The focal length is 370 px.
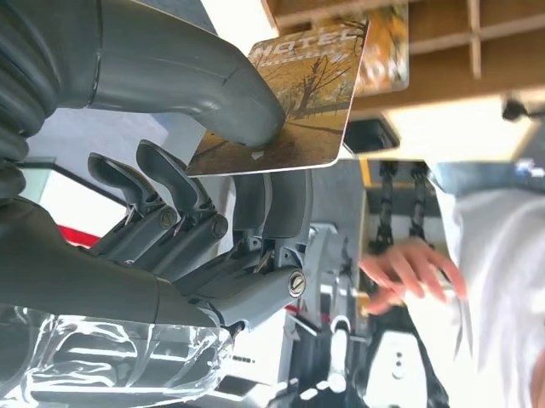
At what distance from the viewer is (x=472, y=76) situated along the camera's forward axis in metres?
0.189

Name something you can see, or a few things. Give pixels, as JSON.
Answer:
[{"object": "room key card", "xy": [290, 111]}]

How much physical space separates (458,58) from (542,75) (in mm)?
40

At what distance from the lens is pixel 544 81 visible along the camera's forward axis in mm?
177

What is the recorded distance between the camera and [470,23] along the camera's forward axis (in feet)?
0.569

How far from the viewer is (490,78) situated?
7.31 inches

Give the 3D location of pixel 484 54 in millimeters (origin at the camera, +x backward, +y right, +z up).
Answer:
(-190, 110, 78)

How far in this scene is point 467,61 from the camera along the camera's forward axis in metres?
0.192

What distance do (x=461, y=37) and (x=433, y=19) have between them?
17 mm

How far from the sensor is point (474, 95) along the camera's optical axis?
187mm

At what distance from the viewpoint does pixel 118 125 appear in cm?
216.3

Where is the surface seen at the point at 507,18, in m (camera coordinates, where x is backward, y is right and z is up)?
(-0.168, 0.109, 0.086)

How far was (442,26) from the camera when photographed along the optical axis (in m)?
0.183
